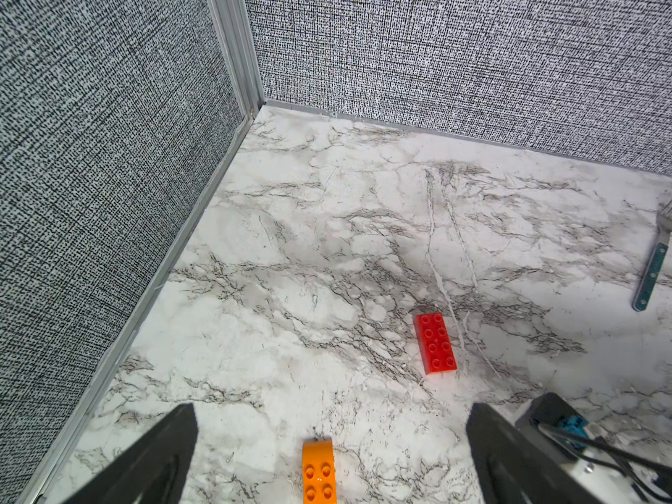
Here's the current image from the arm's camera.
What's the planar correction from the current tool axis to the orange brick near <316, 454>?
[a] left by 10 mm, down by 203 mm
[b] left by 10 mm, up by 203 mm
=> [a]
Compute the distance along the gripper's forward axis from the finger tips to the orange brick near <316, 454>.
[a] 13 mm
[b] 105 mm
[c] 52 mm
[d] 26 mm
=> [b]
